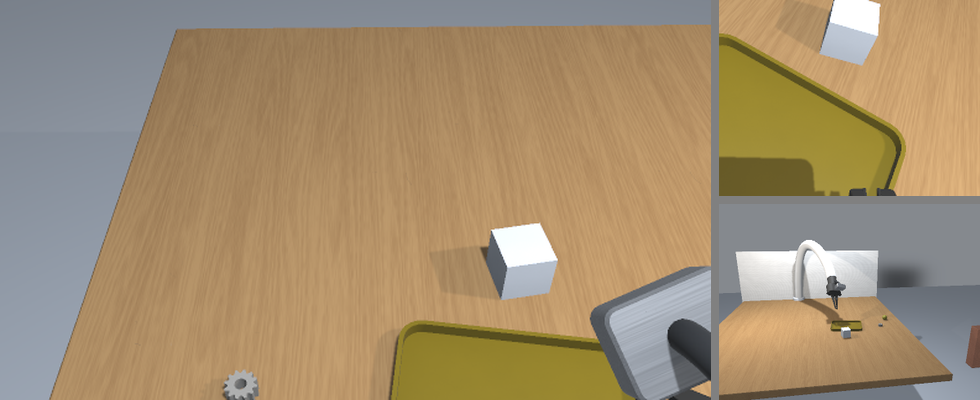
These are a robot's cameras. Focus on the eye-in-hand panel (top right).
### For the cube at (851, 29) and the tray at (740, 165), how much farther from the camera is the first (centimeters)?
4.0 cm

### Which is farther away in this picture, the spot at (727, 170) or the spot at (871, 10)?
The spot at (871, 10)

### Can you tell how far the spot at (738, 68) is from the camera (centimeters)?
22.5 cm

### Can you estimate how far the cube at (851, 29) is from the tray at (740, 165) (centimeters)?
12.5 cm

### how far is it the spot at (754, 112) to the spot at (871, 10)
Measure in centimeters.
12.5 cm

